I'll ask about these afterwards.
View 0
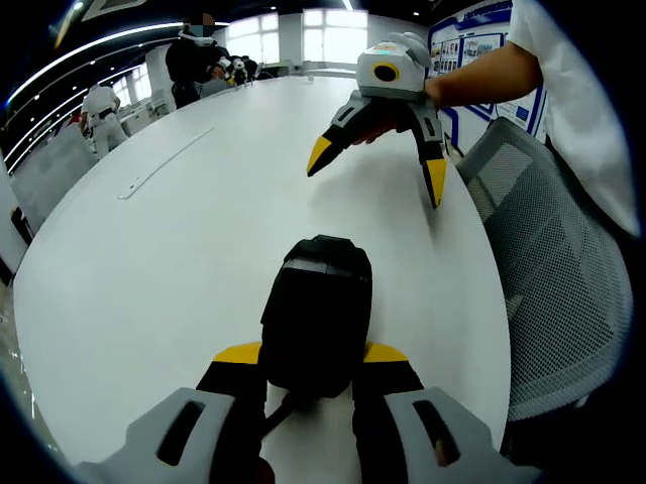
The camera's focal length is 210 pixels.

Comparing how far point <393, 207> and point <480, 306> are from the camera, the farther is point <393, 207>.
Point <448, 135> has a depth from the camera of 86.8 inches.
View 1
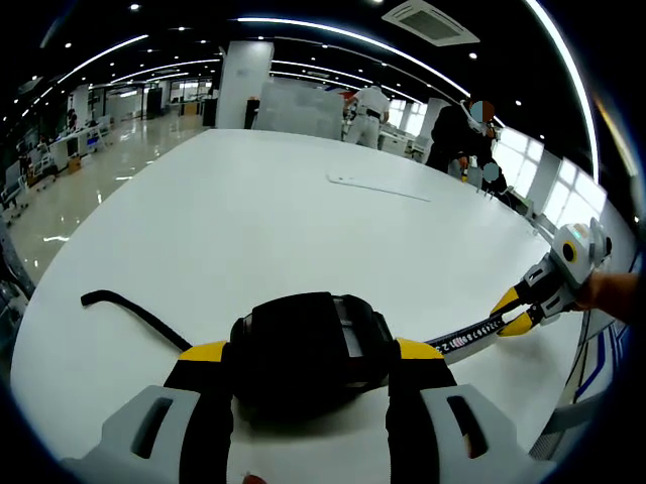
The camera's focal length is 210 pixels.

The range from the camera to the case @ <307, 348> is 2.9 inches.
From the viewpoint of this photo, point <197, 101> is 150.9 inches away.
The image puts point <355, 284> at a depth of 8.8 inches.
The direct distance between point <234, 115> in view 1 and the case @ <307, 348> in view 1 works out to 180.0 inches.
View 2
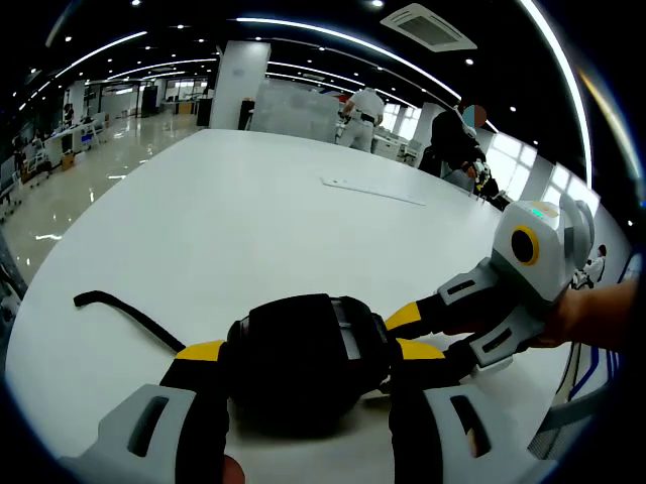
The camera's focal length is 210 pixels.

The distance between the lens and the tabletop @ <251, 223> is 10.9 inches.
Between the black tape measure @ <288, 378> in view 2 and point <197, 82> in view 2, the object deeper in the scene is point <197, 82> in view 2.
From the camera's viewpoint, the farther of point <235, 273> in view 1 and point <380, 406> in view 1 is point <235, 273> in view 1.
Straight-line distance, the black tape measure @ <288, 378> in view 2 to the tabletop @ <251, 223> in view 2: 9.2 inches.
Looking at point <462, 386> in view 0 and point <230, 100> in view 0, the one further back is point <230, 100> in view 0.
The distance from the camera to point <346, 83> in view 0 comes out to 42.9 inches.
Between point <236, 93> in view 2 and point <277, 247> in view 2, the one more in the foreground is point <277, 247> in view 2.
